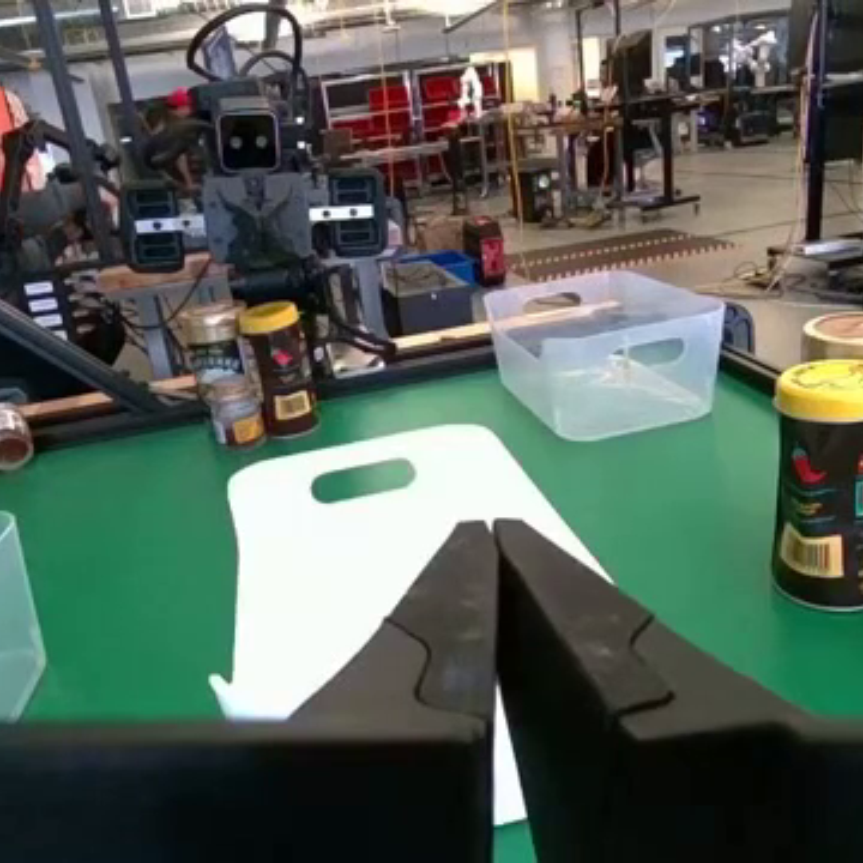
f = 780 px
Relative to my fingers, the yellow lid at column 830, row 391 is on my right.
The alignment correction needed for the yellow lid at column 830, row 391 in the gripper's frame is 17 cm right and 5 cm down.
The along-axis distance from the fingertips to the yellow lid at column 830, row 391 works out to 22 cm.
